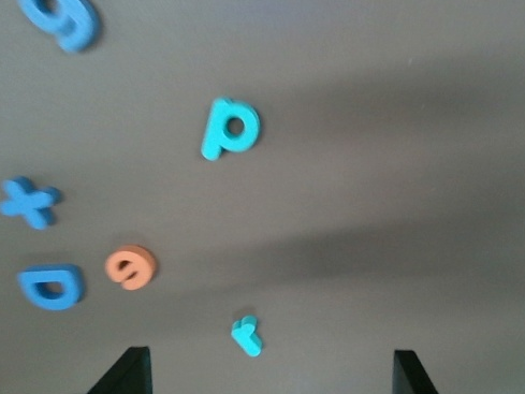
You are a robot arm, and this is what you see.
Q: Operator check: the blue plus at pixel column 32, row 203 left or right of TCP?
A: left
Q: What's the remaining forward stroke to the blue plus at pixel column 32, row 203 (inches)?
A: 2.7
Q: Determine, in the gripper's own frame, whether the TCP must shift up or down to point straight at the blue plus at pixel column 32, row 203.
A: up
